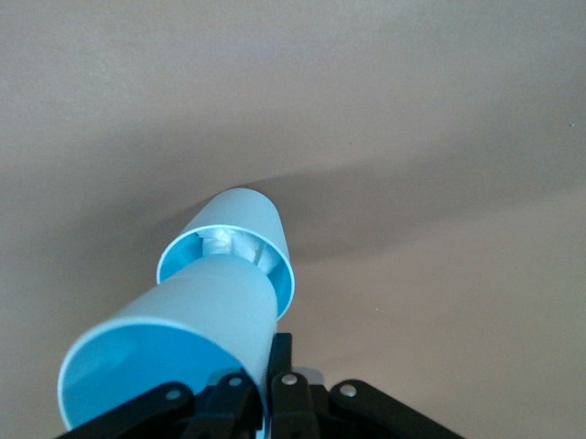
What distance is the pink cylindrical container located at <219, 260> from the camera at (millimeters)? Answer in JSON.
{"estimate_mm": null}

At which pixel can you see a bright blue cup, and how far away, in millimeters? Answer in JSON.
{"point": [174, 353], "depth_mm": 178}

